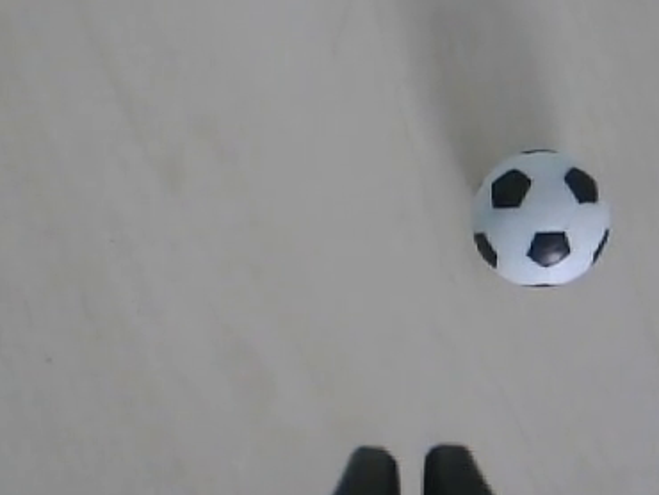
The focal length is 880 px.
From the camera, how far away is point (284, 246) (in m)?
0.247

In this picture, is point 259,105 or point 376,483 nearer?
point 376,483

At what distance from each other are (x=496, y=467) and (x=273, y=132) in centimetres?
11.2

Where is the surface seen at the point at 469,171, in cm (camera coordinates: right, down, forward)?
(3.9, -2.1, 24.3)

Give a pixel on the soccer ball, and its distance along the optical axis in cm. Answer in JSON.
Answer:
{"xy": [544, 218], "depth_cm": 20.7}

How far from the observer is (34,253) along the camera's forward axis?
253 millimetres

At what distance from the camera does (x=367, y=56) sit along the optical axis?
24.6cm

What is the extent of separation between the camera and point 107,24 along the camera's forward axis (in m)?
0.253

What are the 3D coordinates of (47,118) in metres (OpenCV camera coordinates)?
(-0.077, -0.035, 0.253)

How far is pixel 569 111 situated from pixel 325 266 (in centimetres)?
8.1

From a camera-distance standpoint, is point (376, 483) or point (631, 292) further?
point (631, 292)

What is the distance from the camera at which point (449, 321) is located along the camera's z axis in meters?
0.242

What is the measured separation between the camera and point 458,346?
242mm

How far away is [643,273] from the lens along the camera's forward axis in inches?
9.36

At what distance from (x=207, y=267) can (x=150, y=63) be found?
0.192 feet

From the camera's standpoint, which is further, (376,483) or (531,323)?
(531,323)

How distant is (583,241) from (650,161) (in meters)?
0.047

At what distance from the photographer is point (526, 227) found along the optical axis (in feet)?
0.683
